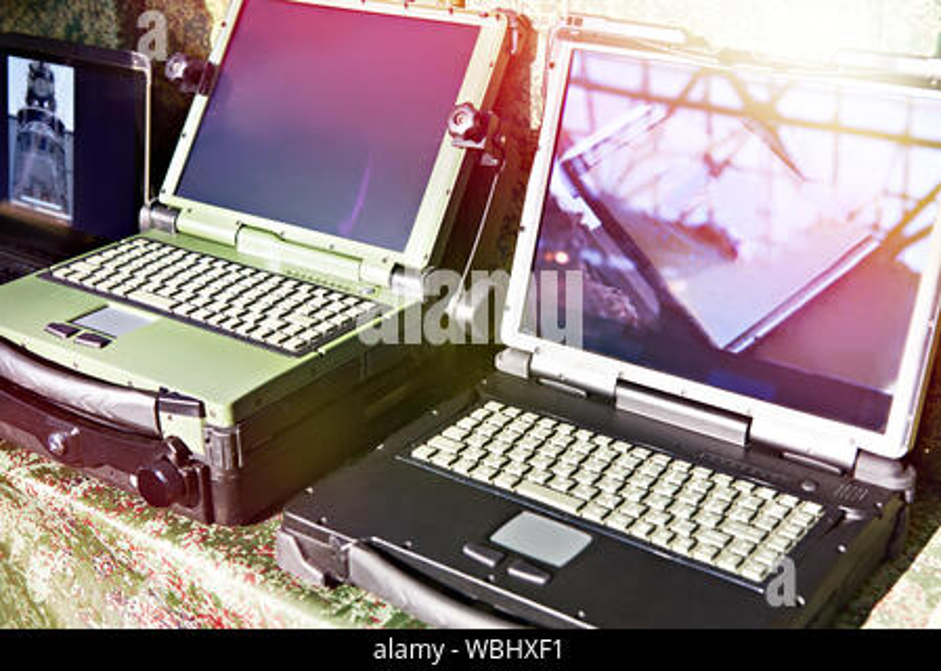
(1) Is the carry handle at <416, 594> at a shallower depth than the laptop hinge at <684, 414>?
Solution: Yes
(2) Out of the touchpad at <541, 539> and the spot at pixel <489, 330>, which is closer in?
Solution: touchpad at <541, 539>
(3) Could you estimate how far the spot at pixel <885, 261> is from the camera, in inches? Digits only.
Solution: 42.8
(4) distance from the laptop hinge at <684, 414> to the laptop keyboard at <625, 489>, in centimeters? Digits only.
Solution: 10.7
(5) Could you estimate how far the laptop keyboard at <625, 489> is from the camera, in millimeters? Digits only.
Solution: 1084
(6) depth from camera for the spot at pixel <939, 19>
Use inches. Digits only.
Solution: 44.8
